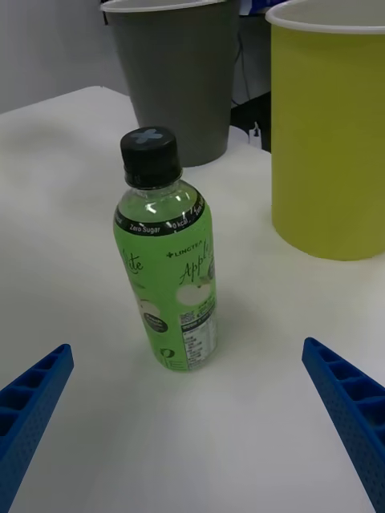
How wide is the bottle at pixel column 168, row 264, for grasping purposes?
About 5.9 cm.
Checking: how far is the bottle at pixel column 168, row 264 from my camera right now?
About 18.7 cm.
